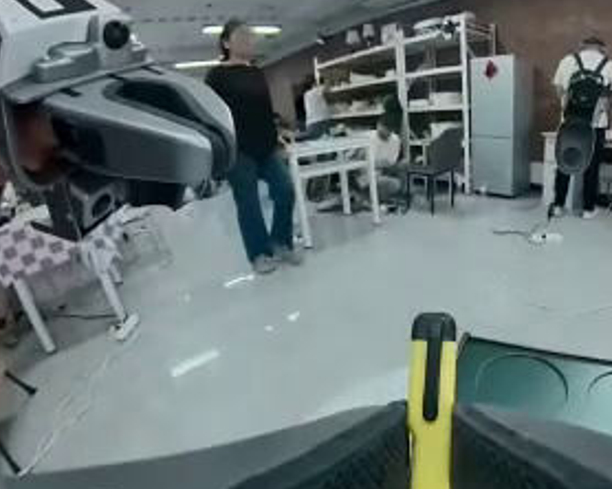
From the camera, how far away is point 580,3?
228.3cm

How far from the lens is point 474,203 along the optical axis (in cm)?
334.6

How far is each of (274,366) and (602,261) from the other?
2.23m

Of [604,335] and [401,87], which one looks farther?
[401,87]

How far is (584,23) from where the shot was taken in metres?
2.32

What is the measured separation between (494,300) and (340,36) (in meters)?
5.66

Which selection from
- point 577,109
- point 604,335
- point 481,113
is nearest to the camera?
point 604,335

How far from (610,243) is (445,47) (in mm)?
3373

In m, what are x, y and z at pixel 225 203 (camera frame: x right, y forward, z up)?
(-1.223, 5.251, 0.604)

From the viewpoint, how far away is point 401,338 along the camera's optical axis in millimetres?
1606

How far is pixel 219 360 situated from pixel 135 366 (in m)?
0.50

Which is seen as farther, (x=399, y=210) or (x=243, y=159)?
(x=399, y=210)

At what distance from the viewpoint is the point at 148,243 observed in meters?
4.02

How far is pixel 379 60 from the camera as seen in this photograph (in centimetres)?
478.6

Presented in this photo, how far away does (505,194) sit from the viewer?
3.42 m

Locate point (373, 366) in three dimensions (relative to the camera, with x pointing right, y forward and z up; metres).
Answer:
(0.285, 1.470, -0.564)

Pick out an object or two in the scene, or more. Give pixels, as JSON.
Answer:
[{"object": "knife", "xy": [428, 476]}, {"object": "open lid", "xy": [582, 393]}]

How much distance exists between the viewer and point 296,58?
22.270ft
